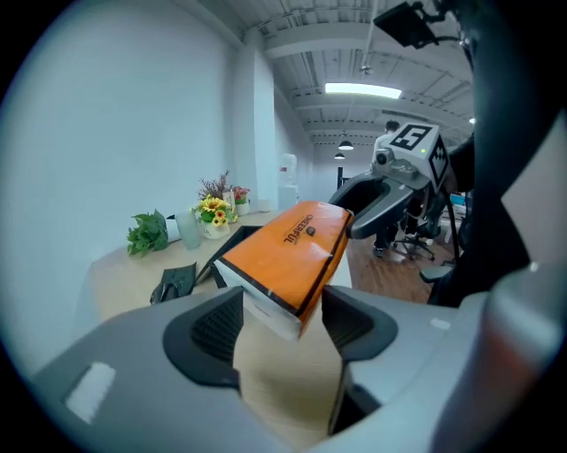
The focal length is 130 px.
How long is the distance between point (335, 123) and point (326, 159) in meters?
1.39

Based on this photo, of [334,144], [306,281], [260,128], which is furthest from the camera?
[334,144]

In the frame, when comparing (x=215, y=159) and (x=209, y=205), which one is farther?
(x=215, y=159)

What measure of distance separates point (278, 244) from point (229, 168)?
1346 millimetres

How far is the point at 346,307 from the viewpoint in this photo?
0.06 m

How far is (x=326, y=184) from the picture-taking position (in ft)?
16.38

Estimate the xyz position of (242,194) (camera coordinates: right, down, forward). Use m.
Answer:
(-0.257, -0.193, 0.804)

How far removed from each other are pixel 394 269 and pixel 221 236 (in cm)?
196.4

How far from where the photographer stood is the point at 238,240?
1.252ft

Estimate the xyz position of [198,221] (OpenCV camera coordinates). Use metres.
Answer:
(-0.355, -0.014, 0.502)

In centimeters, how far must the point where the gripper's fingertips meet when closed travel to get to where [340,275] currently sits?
27.3

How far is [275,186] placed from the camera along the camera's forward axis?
1.64 m

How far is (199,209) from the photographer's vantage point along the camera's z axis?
0.50m

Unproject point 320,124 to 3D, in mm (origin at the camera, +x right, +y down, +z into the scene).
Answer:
(1199, -3311, 3707)

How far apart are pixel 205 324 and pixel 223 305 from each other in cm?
1.6

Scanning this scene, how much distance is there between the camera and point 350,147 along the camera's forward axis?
361.0 centimetres

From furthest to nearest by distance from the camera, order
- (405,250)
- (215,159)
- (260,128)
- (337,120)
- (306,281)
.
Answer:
(337,120) → (405,250) → (260,128) → (215,159) → (306,281)

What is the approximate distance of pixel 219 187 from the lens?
0.69m

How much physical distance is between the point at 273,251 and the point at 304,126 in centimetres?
492.7

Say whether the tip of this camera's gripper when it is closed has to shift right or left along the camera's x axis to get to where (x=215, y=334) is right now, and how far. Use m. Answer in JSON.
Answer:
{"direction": "left", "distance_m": 0.045}

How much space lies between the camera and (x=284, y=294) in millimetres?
80

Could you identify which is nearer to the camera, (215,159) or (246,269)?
(246,269)

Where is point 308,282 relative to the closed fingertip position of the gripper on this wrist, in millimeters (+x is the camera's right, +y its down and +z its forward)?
(9, -14, -23)

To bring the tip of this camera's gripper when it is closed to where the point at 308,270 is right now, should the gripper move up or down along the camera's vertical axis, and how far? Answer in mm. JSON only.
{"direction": "up", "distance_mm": 20}

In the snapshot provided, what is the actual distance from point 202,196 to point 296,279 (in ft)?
2.67

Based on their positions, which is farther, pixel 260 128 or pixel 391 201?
pixel 260 128

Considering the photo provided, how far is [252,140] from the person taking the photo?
1147 millimetres
